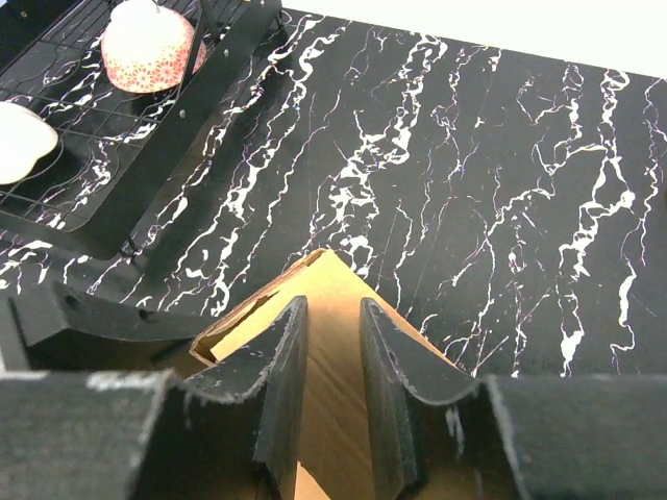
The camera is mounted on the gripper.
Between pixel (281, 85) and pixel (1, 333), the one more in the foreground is pixel (1, 333).
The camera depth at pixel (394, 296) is 34.6 cm.
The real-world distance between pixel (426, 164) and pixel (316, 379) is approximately 31.6 cm.
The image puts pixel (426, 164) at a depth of 41.2 cm.
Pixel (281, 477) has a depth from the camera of 8.5 cm.
